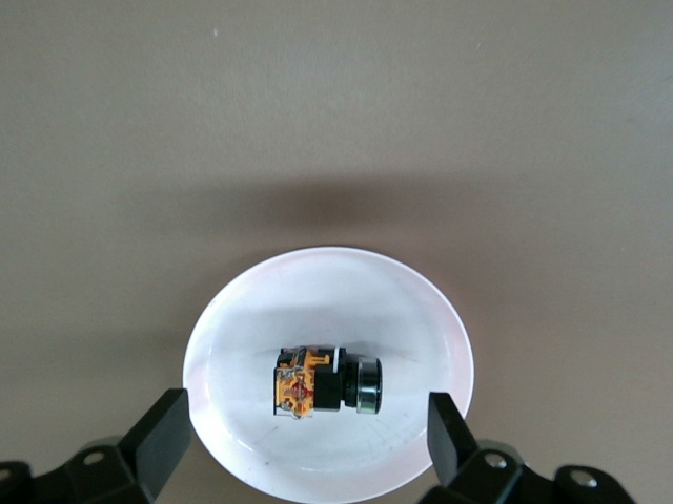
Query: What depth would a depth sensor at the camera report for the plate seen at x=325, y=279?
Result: 25.5 cm
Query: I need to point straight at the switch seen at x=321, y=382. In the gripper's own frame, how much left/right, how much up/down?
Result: 0.1 cm to the right / 2.7 cm down
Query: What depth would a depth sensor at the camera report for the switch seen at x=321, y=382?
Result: 24.5 cm
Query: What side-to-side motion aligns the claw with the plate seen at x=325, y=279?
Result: 0.3 cm to the right
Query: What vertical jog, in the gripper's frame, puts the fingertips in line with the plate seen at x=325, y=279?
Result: 3.3 cm up
